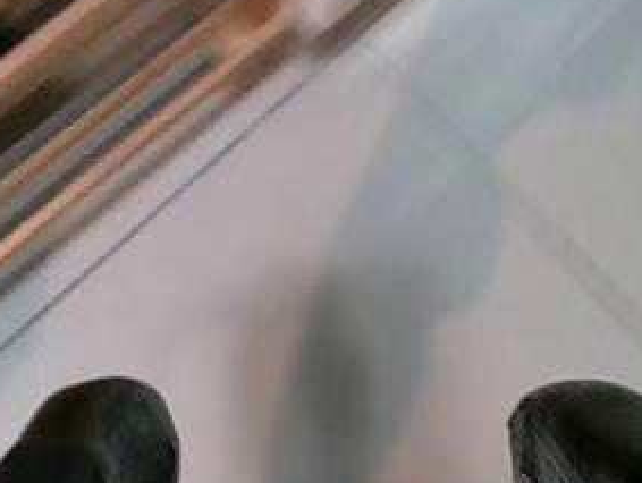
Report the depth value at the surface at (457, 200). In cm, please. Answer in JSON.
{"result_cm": 70.3}
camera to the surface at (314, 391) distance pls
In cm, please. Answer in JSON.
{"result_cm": 65.4}
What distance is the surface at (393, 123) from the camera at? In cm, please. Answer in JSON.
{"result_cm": 70.6}
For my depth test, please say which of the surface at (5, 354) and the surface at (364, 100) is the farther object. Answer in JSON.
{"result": "surface at (364, 100)"}
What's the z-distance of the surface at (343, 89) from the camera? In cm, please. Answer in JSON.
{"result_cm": 70.4}
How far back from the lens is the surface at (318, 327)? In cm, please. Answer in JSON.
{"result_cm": 66.4}
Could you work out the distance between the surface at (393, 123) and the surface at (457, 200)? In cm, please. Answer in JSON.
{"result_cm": 7.5}
